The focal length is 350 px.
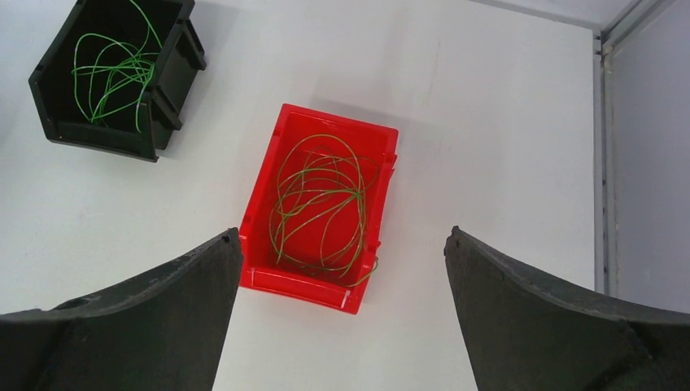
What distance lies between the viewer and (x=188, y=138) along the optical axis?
41.2 cm

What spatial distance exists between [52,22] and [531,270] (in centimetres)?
61.9

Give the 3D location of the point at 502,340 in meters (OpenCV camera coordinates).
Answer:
(0.042, 0.039, 0.095)

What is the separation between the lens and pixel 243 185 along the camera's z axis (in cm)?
39.6

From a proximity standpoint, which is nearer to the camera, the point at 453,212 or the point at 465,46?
the point at 453,212

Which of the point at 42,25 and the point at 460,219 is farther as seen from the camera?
the point at 42,25

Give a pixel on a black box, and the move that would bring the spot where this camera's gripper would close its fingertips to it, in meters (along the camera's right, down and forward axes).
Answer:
(175, 65), offset (-0.188, -0.160, 0.234)

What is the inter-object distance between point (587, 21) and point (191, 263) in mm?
663

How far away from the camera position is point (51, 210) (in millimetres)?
374

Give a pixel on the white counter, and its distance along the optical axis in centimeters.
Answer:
(488, 122), 44.4 centimeters

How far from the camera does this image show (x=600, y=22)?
533 mm

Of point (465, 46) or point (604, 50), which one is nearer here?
point (465, 46)

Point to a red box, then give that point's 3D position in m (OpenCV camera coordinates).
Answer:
(301,283), at (-0.043, 0.081, 0.324)

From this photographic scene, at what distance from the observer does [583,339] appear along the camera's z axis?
63mm

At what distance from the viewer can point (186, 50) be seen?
1.311 ft

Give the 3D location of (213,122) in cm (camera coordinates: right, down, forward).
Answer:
(-16.1, -8.8, 42.0)

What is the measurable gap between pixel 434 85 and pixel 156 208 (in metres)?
0.37

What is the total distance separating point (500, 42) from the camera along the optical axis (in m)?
0.49

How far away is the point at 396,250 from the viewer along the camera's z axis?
0.38m

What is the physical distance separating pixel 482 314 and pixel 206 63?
457 mm
